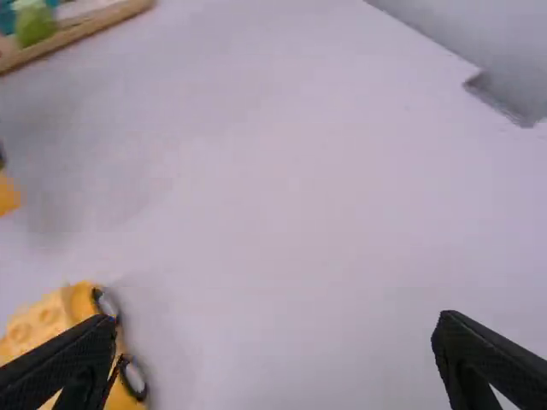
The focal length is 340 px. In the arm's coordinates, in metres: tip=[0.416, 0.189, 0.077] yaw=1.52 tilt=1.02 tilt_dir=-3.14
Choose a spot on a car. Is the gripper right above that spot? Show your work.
Car: pixel (61, 309)
Where the gripper would land: (295, 376)
Gap right in the picture ≈ -0.127 m
Gap up in the picture ≈ 0.031 m
Picture right, in the arm's axes = (cos(yaw), sin(yaw)) = (cos(1.52), sin(1.52)) = (0.051, 0.999)
Picture up, in the arm's axes = (-sin(yaw), cos(yaw)) = (-0.999, 0.051)
Move = gap right × picture right + gap up × picture up = -0.127 × (0.051, 0.999) + 0.031 × (-0.999, 0.051) = (-0.037, -0.125) m
Goal = tip + move = (0.416, 0.189) + (-0.037, -0.125) = (0.379, 0.064) m
Length of the move = √((-0.037)² + (-0.125)²) = 0.130 m
Lined up (within 0.02 m)? 0.130 ≥ 0.02, so no
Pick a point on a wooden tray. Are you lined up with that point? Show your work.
Wooden tray: pixel (113, 14)
Where the gripper would land: (295, 376)
Gap right in the picture ≈ -0.201 m
Gap up in the picture ≈ 0.385 m
Picture right, in the arm's axes = (cos(yaw), sin(yaw)) = (cos(1.52), sin(1.52)) = (0.051, 0.999)
Picture up, in the arm's axes = (-sin(yaw), cos(yaw)) = (-0.999, 0.051)
Move = gap right × picture right + gap up × picture up = -0.201 × (0.051, 0.999) + 0.385 × (-0.999, 0.051) = (-0.395, -0.181) m
Goal = tip + move = (0.416, 0.189) + (-0.395, -0.181) = (0.021, 0.008) m
Length of the move = √((-0.395)² + (-0.181)²) = 0.434 m
Lined up (within 0.02 m)? 0.434 ≥ 0.02, so no
